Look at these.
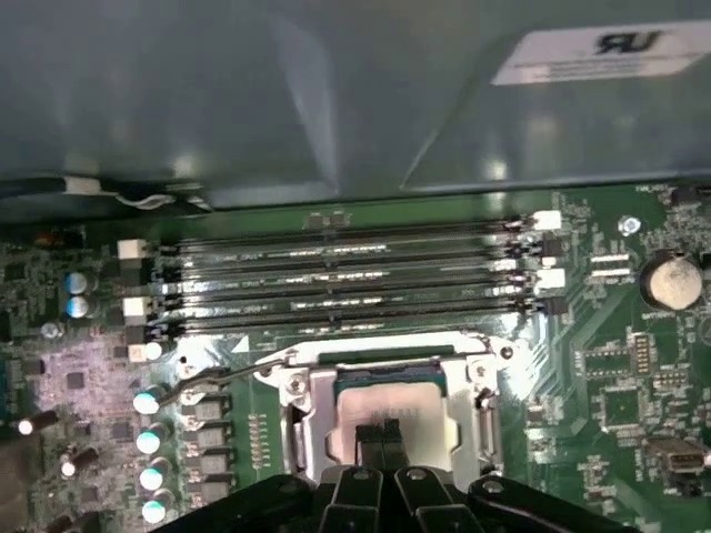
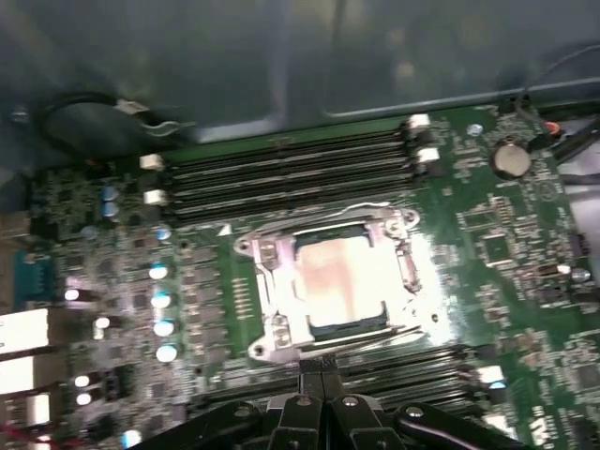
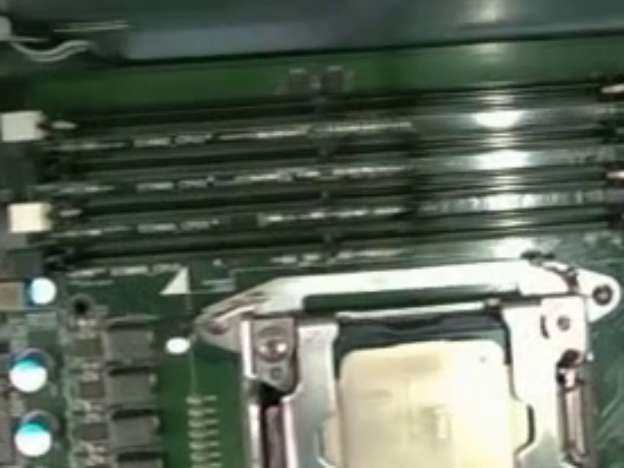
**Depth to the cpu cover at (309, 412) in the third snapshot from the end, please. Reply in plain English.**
The z-distance from the camera to the cpu cover at (309, 412) in the third snapshot from the end is 166 mm.

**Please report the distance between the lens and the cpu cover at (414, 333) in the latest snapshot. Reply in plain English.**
Measured from the camera, the cpu cover at (414, 333) in the latest snapshot is 218 mm away.

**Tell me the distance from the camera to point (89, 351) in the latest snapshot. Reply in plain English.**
Relative to the camera, point (89, 351) in the latest snapshot sits at a depth of 211 mm.

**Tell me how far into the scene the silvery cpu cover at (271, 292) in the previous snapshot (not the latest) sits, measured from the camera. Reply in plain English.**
The image puts the silvery cpu cover at (271, 292) in the previous snapshot (not the latest) at a depth of 195 mm.

